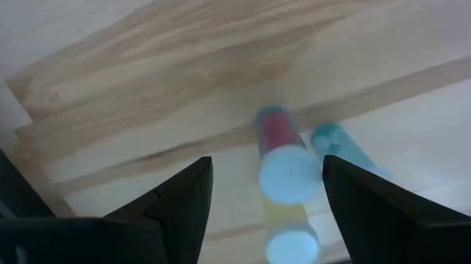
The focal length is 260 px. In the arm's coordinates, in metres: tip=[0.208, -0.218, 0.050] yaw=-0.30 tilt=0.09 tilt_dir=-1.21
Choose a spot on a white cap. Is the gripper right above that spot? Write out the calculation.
White cap: at (290, 173)
Where the gripper would land: (268, 168)
Error right in the picture ≈ 0.009 m
Error up in the picture ≈ 0.000 m
Picture right, in the arm's axes = (cos(yaw), sin(yaw)) = (cos(-0.30), sin(-0.30)) = (0.955, -0.296)
Picture up, in the arm's axes = (-sin(yaw), cos(yaw)) = (0.296, 0.955)
Move = error right * picture right + error up * picture up = 0.009 * (0.955, -0.296) + 0.000 * (0.296, 0.955) = (0.009, -0.003) m
Target = tip + move = (0.208, -0.218) + (0.009, -0.003) = (0.217, -0.221) m
Distance to move = sqrt(0.009^2 + (-0.003)^2) = 0.009 m
Lined up (within 0.02 m)? 0.009 < 0.02, so yes
